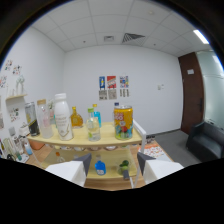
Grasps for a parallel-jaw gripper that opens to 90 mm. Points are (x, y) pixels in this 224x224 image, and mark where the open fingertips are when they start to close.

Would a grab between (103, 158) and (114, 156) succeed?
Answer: No

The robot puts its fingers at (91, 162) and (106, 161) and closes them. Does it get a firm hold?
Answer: Yes

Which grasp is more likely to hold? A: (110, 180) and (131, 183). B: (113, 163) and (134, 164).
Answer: B

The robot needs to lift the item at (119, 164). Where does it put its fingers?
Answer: [[114, 171], [134, 165]]

